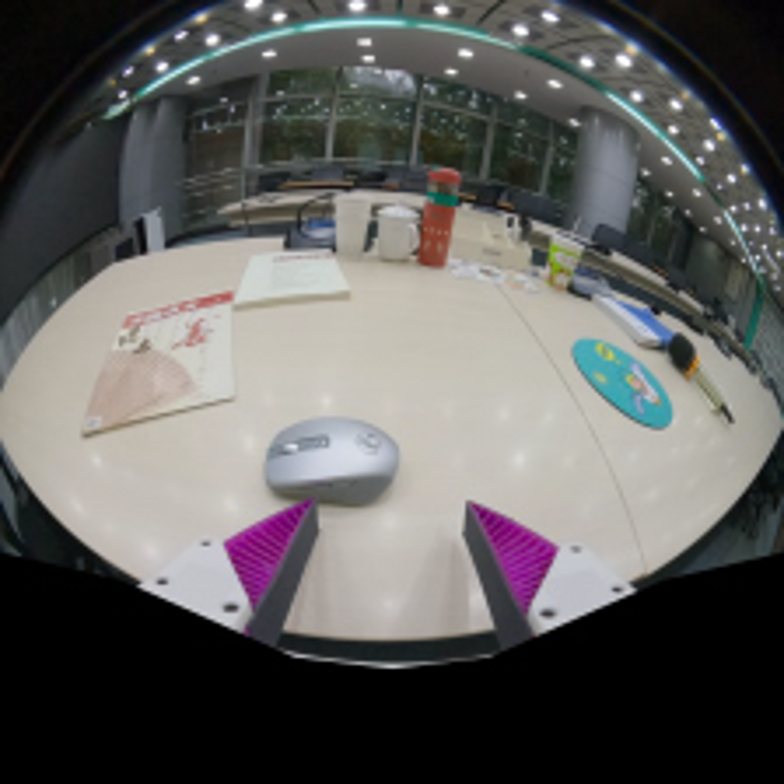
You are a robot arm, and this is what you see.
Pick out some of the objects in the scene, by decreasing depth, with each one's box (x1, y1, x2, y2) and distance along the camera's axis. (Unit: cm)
1. white mug: [378, 206, 420, 262], 55.8 cm
2. white plastic cup: [336, 196, 371, 256], 53.7 cm
3. red tumbler: [420, 168, 462, 266], 50.8 cm
4. white book: [234, 252, 350, 308], 48.0 cm
5. teal round mouse pad: [574, 340, 672, 430], 39.1 cm
6. red white magazine: [84, 290, 234, 434], 30.4 cm
7. silver computer mouse: [266, 416, 399, 508], 19.8 cm

